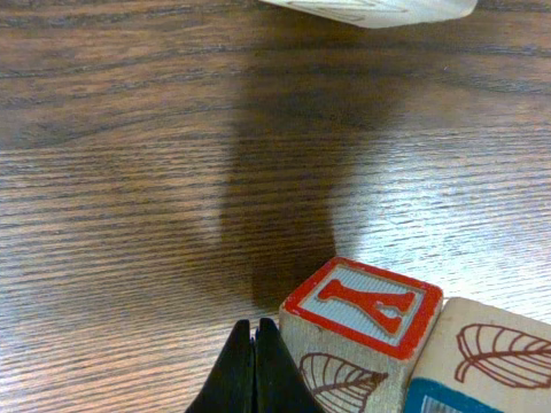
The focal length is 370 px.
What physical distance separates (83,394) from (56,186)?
0.190ft

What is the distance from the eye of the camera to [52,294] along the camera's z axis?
3.34 inches

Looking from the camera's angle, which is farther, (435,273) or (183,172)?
(435,273)

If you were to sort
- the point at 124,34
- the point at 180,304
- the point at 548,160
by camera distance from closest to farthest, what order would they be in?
the point at 124,34 < the point at 180,304 < the point at 548,160

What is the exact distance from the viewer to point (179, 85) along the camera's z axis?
0.08 meters

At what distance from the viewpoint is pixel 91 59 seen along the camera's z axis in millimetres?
72

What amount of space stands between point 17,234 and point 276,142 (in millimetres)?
61

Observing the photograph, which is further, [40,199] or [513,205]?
[513,205]

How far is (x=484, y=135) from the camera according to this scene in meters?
0.11

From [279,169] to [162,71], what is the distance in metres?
0.04

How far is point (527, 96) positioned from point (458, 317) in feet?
0.23

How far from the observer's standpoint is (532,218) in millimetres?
130

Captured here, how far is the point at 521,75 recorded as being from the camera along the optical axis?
0.355 ft

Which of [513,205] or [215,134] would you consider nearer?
[215,134]

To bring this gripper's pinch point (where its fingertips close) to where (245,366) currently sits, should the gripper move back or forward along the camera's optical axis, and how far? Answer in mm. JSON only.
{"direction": "back", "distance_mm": 23}

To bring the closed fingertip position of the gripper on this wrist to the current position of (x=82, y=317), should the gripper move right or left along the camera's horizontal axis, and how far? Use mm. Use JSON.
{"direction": "left", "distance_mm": 42}

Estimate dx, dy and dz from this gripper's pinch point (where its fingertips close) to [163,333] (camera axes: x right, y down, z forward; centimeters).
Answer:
(-2.5, 0.0, 0.3)

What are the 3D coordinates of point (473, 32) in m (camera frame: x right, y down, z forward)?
(0.051, -0.045, 0.098)

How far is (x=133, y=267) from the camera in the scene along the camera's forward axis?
0.09m

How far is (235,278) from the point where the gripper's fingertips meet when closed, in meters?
0.02

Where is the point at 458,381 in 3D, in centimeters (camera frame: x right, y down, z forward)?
(3.6, 3.5, 7.4)

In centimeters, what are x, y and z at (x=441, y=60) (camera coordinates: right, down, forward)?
(4.3, -3.8, 9.8)

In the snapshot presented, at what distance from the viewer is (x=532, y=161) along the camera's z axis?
0.12 m

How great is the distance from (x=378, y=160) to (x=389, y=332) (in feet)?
0.15

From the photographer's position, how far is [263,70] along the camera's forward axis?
0.08 metres

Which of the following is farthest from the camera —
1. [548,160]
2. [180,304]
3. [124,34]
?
[548,160]
